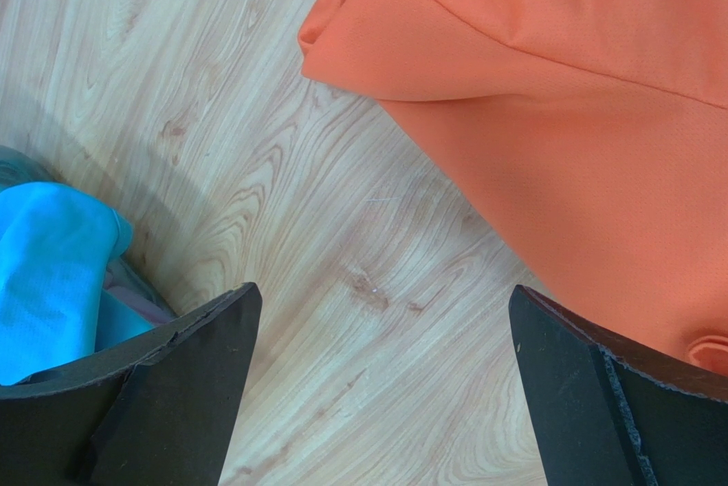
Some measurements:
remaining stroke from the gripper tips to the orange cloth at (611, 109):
80 mm
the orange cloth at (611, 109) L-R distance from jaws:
93 mm to the right
